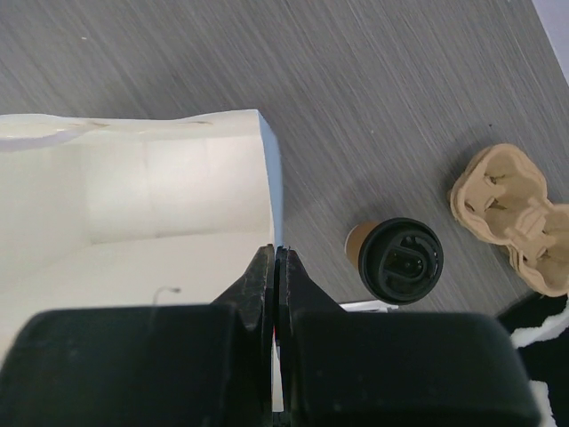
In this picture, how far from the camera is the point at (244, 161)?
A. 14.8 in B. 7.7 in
A
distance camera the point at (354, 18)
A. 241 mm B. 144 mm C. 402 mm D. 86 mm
C
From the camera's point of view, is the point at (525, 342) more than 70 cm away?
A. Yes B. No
B
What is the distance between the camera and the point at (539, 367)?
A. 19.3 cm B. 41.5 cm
B
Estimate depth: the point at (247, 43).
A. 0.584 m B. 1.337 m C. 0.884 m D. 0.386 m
D
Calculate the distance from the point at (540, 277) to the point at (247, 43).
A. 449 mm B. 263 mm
A
